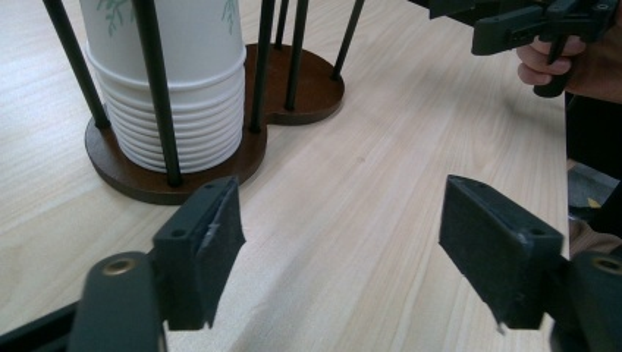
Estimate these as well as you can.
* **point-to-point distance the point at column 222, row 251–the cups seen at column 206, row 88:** 94 millimeters.
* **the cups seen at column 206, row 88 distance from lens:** 149 millimeters.
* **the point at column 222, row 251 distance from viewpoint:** 82 millimeters.
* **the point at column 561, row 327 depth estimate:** 64 millimeters.
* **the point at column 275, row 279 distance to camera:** 160 millimeters.
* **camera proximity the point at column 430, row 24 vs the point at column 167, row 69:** The point at column 167, row 69.
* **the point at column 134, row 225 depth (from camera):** 164 millimeters.
